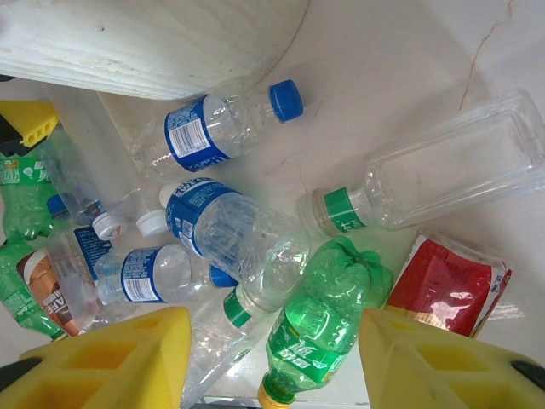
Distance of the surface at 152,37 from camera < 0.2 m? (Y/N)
Y

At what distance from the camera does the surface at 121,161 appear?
38.7 cm

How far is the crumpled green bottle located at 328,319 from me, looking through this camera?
23.7 cm

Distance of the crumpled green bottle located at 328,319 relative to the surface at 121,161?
29.3 cm

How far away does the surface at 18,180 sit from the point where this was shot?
38.1 cm

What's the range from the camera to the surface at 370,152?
26.7 cm

